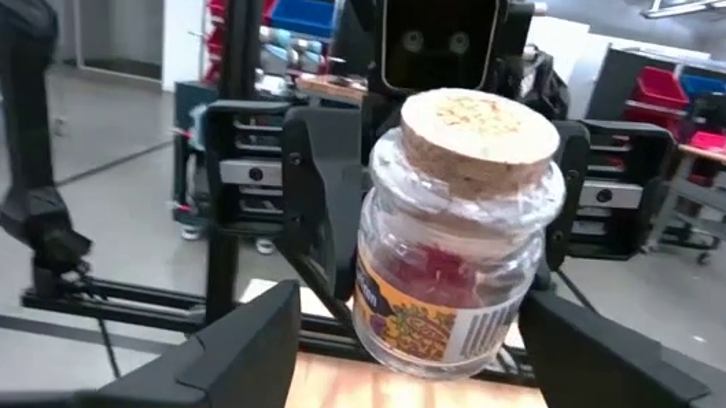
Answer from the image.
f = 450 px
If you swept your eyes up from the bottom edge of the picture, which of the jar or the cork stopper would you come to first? The jar
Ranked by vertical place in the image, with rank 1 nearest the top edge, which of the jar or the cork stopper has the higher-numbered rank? The jar
